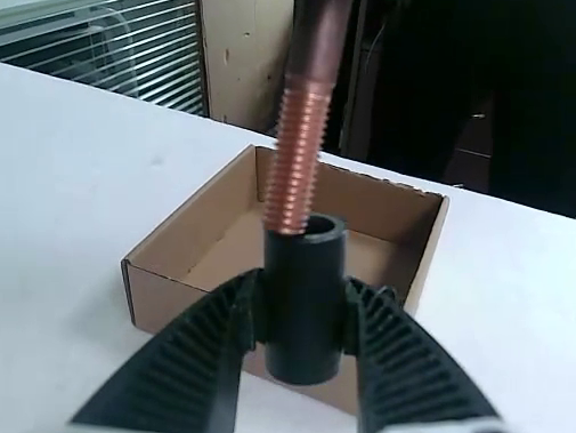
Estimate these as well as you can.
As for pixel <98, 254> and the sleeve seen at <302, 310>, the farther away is pixel <98, 254>.
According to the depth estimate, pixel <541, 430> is 26.0 cm from the camera.
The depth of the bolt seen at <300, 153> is 11.8 cm.
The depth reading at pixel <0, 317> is 30.5 cm.
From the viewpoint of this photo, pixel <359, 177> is 38.4 cm away.
